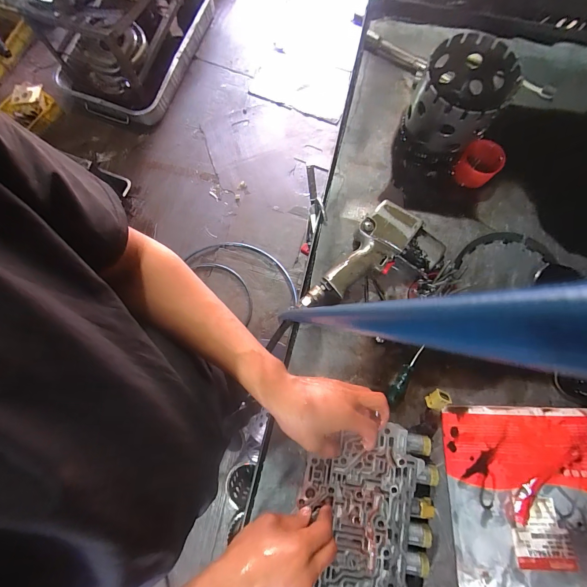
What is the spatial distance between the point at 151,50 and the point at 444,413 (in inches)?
89.37

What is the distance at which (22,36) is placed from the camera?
6.226 ft

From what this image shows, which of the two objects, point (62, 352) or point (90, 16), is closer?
point (62, 352)

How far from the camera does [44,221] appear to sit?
20.1 centimetres

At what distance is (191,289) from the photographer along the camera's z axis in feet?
1.18

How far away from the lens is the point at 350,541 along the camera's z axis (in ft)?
1.29

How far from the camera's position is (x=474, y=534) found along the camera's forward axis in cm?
46.8

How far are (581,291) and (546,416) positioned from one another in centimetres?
20.5

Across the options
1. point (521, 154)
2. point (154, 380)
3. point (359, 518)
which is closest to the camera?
point (154, 380)

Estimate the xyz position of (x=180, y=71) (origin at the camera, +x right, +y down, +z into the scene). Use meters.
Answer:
(-0.624, -1.221, 1.733)

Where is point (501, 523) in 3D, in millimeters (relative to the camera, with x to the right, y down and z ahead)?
(315, 348, 476)

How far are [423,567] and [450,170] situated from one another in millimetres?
638

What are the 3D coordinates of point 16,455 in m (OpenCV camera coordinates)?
(-0.144, 0.084, 0.163)

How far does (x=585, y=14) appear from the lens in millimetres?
656

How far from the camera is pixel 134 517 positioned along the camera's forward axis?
234 mm

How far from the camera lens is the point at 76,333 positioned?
0.20m

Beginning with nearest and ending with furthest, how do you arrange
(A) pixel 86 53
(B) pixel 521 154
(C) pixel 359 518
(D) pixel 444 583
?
(C) pixel 359 518
(D) pixel 444 583
(B) pixel 521 154
(A) pixel 86 53

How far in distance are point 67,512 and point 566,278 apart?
2.250ft

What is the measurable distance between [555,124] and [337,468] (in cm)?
79.3

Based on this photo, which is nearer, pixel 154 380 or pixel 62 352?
pixel 62 352

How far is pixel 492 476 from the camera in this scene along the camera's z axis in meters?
0.49

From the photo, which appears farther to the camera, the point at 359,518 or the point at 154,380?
the point at 359,518

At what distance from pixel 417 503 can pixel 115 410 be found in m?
0.40
